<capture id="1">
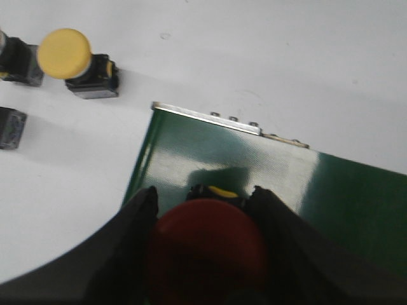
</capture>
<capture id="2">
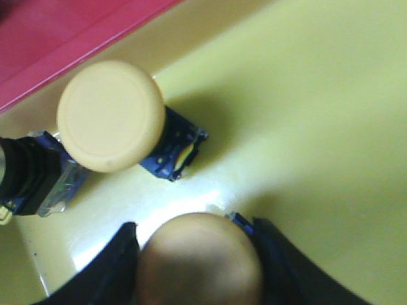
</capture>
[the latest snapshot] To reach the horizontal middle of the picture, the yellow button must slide right.
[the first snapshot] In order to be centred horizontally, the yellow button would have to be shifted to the right.
